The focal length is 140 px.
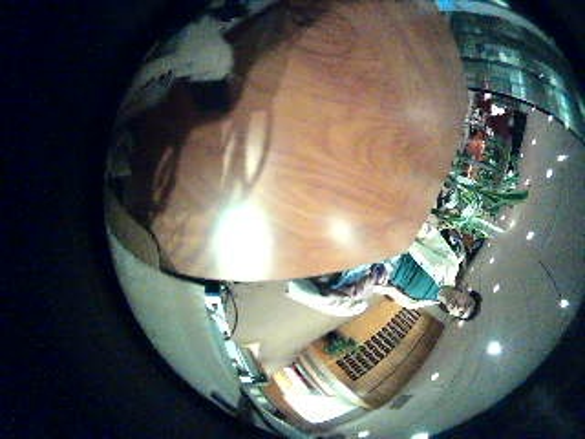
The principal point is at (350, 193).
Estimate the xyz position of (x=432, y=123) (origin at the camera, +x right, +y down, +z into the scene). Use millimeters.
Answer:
(144, -123, 204)

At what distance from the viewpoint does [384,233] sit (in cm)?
23.8

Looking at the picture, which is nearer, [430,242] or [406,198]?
[406,198]

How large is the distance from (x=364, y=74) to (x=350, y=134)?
59 millimetres

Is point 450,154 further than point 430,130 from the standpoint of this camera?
Yes

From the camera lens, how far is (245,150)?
0.07 metres

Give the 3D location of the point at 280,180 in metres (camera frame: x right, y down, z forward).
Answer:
(-0.052, -0.010, 0.094)

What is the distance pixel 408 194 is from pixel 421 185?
0.168 ft

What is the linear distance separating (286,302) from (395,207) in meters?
1.82

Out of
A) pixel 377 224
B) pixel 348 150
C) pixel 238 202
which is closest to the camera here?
pixel 238 202

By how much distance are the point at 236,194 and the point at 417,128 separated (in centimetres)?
22.7

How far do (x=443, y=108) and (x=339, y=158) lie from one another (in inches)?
10.25

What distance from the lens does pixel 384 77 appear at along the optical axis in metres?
0.11

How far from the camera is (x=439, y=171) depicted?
31.3cm

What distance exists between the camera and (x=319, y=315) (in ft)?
6.02

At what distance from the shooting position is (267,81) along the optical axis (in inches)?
2.43

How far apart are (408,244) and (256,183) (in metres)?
0.41

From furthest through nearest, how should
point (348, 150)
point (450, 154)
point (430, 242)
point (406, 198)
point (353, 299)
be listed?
point (430, 242) > point (353, 299) > point (450, 154) > point (406, 198) > point (348, 150)

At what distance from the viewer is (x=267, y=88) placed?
64 mm

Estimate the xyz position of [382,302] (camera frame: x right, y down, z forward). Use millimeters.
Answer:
(1100, 3757, 3854)

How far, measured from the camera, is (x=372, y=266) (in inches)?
21.88

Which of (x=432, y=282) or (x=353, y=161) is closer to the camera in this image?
(x=353, y=161)

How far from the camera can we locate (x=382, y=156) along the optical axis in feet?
0.51
